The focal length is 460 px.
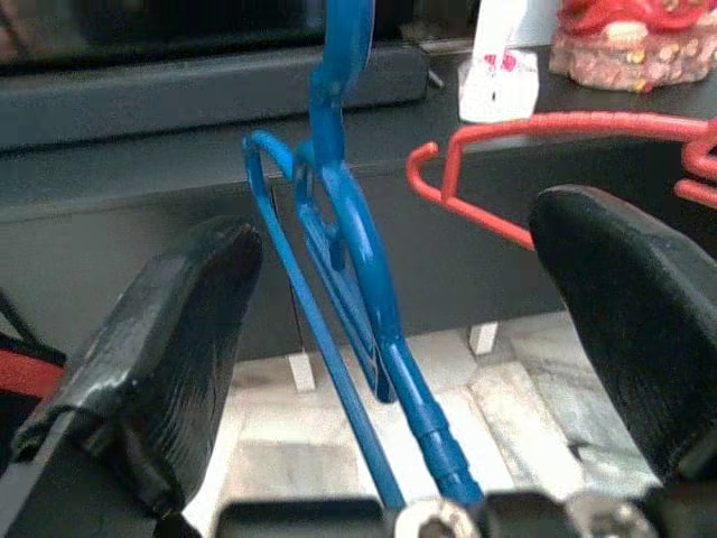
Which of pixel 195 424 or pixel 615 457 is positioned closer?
pixel 195 424

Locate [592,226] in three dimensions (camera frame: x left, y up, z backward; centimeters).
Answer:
(-4.3, 0.7, -8.2)

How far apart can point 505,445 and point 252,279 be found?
2.933 feet

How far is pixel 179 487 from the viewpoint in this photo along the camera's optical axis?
0.220 feet

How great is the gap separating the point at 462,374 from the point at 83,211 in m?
0.799

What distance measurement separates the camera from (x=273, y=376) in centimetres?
103.5

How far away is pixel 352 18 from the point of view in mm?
88

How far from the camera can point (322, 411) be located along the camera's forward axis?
0.952 meters

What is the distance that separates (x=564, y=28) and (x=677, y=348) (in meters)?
0.841

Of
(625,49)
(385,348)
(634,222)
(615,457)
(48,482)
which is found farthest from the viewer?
(615,457)

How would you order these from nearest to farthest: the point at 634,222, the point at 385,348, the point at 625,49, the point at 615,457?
the point at 634,222 → the point at 385,348 → the point at 625,49 → the point at 615,457

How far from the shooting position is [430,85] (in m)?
0.691

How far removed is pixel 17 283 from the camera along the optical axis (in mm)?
560

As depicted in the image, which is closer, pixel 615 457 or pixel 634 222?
pixel 634 222

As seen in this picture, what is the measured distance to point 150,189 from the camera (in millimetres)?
512

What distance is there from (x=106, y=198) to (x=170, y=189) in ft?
0.243

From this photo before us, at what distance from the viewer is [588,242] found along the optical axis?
0.082 metres

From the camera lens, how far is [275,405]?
38.31 inches

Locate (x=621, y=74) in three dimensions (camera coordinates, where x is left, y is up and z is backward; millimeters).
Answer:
(-393, 283, -664)

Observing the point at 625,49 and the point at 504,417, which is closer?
the point at 625,49

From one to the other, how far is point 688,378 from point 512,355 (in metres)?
1.045

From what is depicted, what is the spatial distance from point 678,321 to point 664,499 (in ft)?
0.076

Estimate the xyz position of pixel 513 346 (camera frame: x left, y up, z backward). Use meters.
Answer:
(-0.369, -0.193, -1.060)
